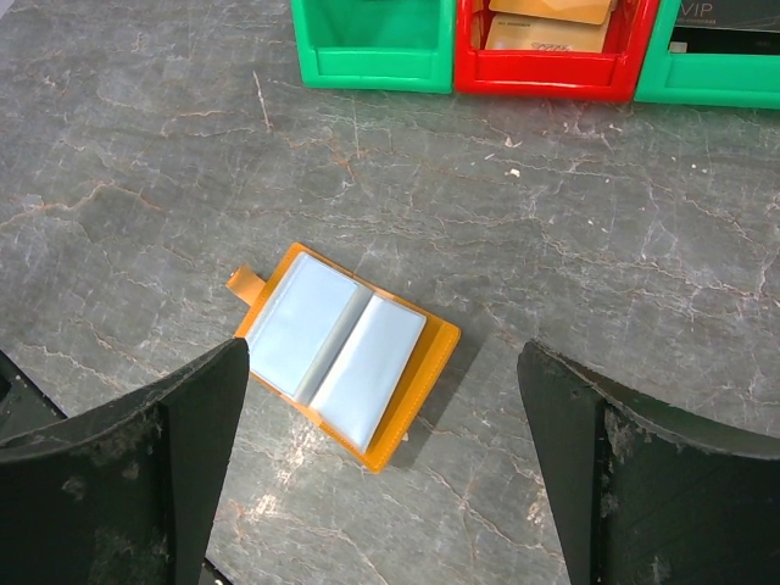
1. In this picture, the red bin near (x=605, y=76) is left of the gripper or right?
right
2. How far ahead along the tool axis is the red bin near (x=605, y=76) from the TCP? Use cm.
22.4cm
